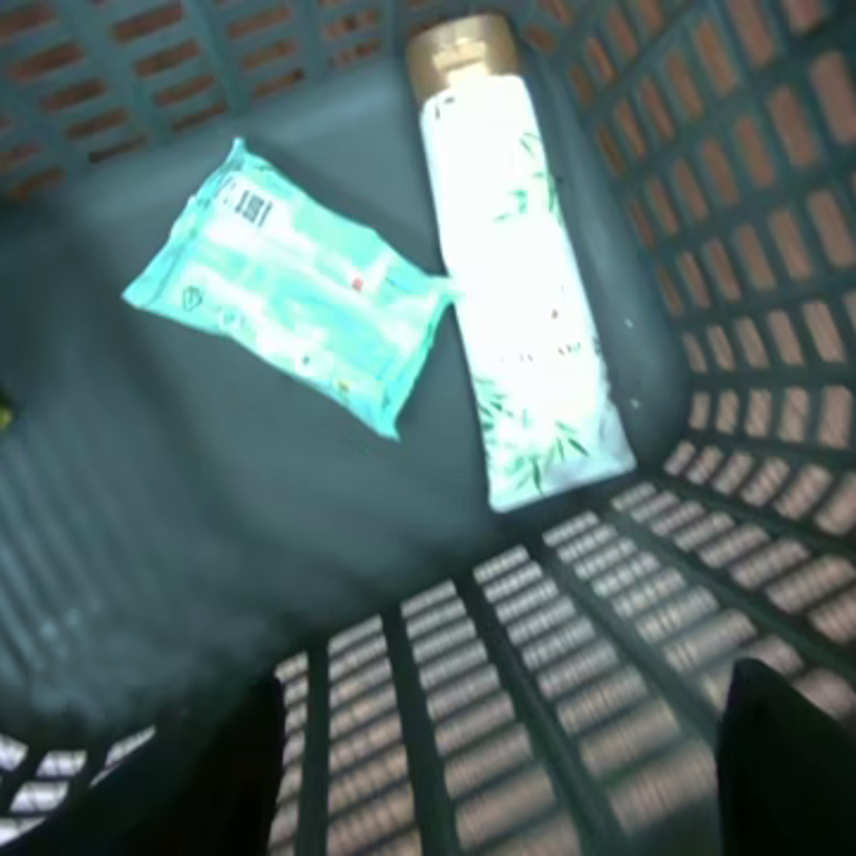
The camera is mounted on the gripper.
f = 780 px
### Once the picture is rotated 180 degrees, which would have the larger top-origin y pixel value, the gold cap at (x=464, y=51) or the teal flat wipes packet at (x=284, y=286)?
The gold cap

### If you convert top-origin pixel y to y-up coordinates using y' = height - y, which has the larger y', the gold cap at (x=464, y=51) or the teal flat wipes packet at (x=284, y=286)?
The gold cap

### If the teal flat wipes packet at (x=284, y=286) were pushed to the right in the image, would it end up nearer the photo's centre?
Yes

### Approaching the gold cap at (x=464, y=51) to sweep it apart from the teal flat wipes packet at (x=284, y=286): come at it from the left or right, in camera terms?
Left

